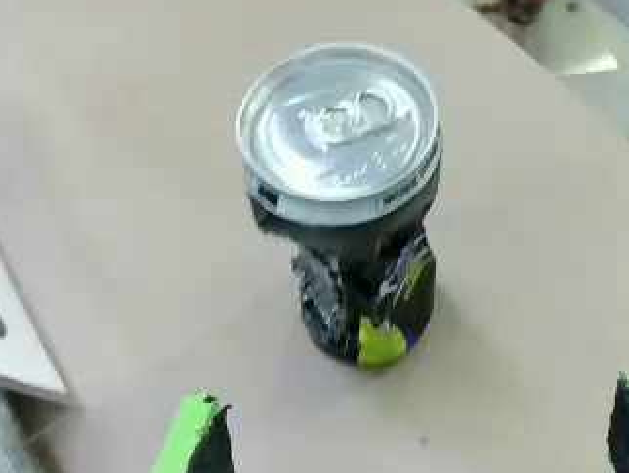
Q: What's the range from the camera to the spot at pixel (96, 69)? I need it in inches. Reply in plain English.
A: Approximately 15.3in.
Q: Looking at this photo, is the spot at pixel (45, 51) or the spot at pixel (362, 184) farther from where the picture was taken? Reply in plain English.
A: Probably the spot at pixel (45, 51).
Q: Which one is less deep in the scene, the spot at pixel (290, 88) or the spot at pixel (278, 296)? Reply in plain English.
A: The spot at pixel (290, 88), by the look of it.
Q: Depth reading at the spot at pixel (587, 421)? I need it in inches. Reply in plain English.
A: Looks like 10.4in.
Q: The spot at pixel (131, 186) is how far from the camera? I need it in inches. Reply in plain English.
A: Looks like 13.5in.
